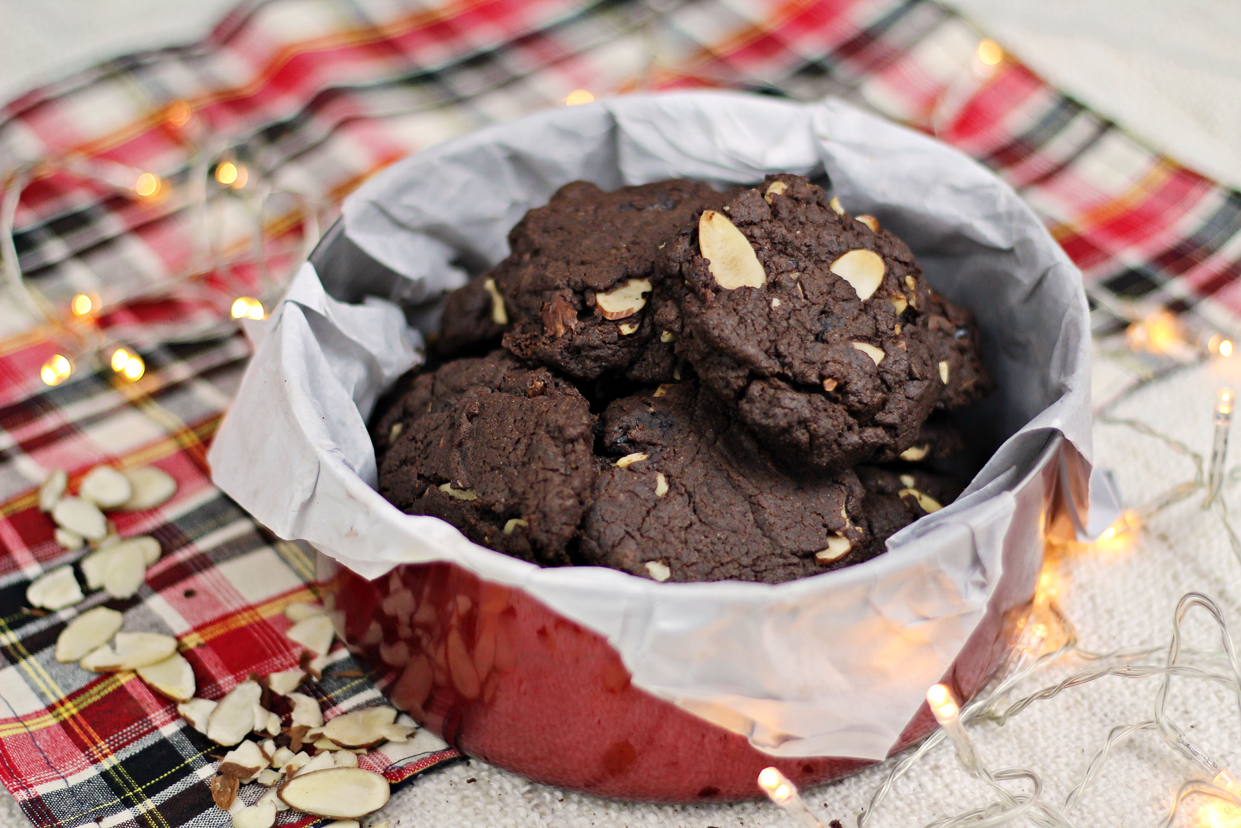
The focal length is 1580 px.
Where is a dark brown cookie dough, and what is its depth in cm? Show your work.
Location: (808, 324)
Edge pixels: (714, 215), (910, 446)
Apparent span = sqrt((910 - 714)^2 + (446 - 215)^2) = 303 px
True span: about 6.8 cm
Depth = focal length * true span / apparent span = 1580 * 6.8 / 303 = 35.5 cm
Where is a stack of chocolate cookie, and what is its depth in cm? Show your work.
Location: (685, 389)
Edge pixels: (377, 418), (978, 359)
Apparent span = sqrt((978 - 377)^2 + (418 - 359)^2) = 604 px
True span: about 13.7 cm
Depth = focal length * true span / apparent span = 1580 * 13.7 / 604 = 35.8 cm
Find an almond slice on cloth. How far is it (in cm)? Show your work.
Location: (336, 792)
Edge pixels: (279, 793), (390, 792)
Apparent span = sqrt((390 - 279)^2 + (793 - 792)^2) = 111 px
True span: about 2.5 cm
Depth = focal length * true span / apparent span = 1580 * 2.5 / 111 = 35.6 cm
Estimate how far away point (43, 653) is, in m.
0.40
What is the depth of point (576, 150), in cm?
44.1
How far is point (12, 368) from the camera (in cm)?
48.3
